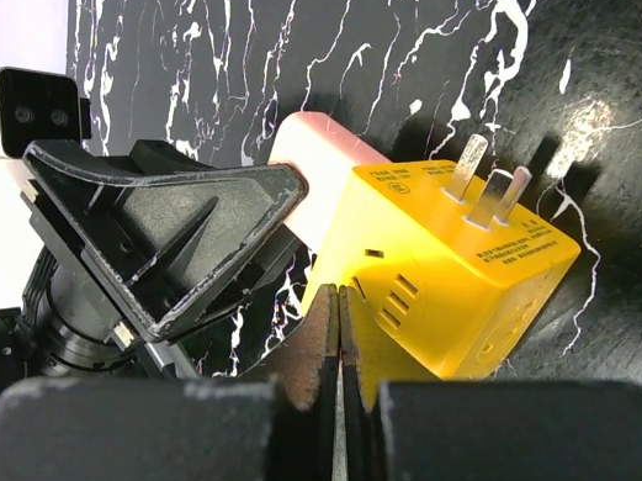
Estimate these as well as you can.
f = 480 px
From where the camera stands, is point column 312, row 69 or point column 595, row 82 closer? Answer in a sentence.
Of the two, point column 312, row 69 and point column 595, row 82, the one nearest the camera is point column 595, row 82.

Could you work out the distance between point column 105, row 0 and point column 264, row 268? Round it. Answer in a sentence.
From point column 105, row 0 to point column 264, row 268 it is 0.30 m.

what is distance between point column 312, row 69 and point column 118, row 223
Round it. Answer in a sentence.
Point column 312, row 69 and point column 118, row 223 are 0.11 m apart.

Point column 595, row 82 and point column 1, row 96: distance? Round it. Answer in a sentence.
Point column 1, row 96 lies at a distance from point column 595, row 82 of about 0.25 m.

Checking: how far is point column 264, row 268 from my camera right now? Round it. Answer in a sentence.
From the viewpoint of this photo, point column 264, row 268 is 0.23 m away.

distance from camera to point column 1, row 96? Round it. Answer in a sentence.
The estimated depth of point column 1, row 96 from the camera is 0.23 m.

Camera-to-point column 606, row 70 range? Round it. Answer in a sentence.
From the viewpoint of this photo, point column 606, row 70 is 0.14 m away.

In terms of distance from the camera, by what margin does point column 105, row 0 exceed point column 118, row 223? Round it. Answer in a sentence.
From the camera, point column 105, row 0 is more distant than point column 118, row 223 by 0.19 m.

